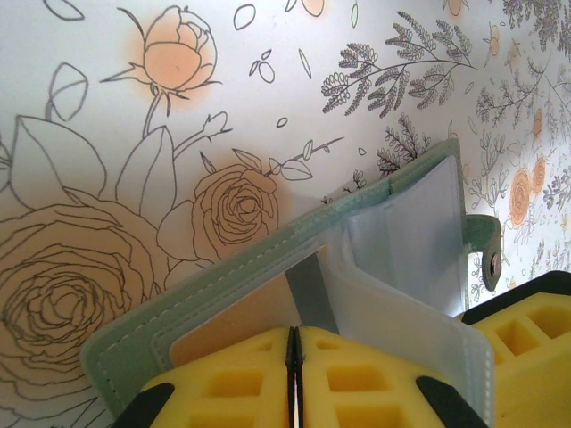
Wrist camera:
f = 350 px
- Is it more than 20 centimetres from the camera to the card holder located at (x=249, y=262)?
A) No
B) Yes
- A
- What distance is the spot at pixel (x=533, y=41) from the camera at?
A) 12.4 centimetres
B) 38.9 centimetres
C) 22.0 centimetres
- C
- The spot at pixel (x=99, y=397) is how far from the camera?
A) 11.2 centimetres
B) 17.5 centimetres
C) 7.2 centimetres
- C
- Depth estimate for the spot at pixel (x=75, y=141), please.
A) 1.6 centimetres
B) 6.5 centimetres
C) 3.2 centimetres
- B
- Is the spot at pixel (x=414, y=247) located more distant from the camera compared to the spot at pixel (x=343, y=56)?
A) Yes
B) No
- A
